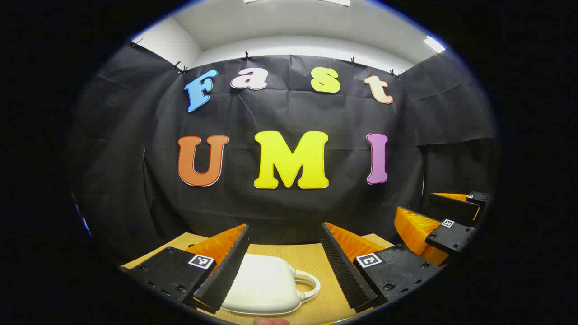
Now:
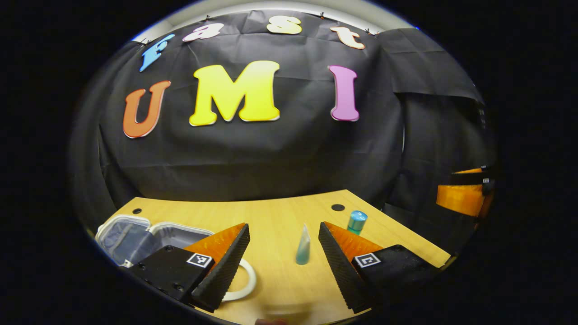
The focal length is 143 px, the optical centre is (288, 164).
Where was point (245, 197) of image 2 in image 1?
[296, 243]
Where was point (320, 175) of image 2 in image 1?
[353, 224]
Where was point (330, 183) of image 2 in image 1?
[359, 230]
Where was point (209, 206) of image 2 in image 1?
[267, 249]
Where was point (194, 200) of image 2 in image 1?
[250, 244]
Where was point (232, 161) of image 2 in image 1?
[291, 217]
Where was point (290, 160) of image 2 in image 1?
[333, 216]
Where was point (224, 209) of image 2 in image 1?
[281, 252]
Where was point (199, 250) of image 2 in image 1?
on the gripper
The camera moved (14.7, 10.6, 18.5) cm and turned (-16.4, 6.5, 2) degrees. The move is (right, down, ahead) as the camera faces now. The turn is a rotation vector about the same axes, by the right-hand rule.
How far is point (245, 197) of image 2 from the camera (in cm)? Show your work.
In image 1: (296, 243)
Lens distortion: too large to triangulate
Depth ≈ 54.1 cm
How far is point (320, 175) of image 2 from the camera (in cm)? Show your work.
In image 1: (353, 224)
Lens distortion: too large to triangulate
Depth ≈ 58.4 cm
